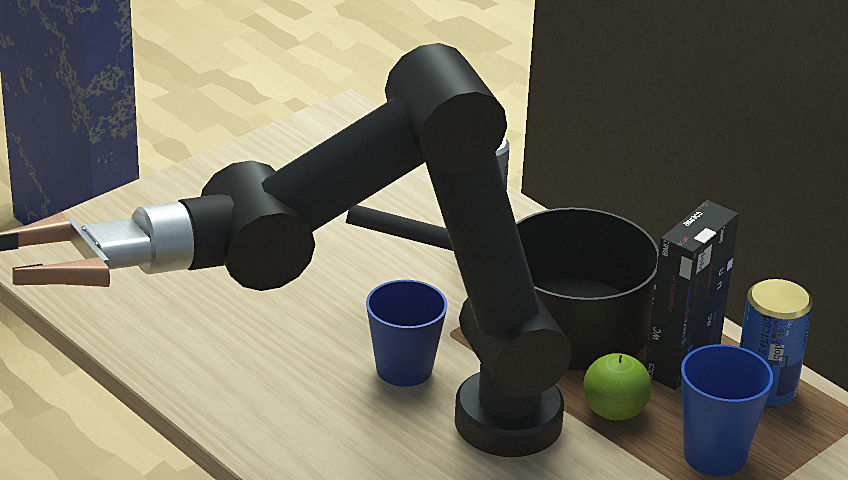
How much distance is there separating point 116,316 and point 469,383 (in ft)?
1.329

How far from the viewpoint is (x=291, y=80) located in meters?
4.018

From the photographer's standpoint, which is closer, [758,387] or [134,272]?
[758,387]

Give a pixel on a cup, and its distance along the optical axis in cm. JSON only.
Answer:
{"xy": [722, 406], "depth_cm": 202.6}

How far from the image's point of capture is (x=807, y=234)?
2.658m

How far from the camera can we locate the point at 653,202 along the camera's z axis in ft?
9.365

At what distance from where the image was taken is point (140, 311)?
2.284 meters

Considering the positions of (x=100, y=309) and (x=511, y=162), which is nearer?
(x=100, y=309)

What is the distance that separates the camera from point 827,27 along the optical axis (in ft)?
8.221

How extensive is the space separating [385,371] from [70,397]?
1147 millimetres

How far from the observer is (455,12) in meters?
4.262

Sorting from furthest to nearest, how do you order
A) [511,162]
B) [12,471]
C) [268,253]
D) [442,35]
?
[442,35], [511,162], [12,471], [268,253]

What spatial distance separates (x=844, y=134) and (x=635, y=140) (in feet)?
1.195

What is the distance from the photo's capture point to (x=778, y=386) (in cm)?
216.4

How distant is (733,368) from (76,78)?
4.850 feet

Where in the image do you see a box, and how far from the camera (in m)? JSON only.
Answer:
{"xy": [690, 289], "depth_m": 2.131}

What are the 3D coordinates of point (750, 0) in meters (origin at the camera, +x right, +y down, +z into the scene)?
(0.400, -0.294, 2.583)

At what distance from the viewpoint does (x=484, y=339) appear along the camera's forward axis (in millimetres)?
2053

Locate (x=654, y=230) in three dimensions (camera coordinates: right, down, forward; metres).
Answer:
(0.314, -0.013, 2.874)
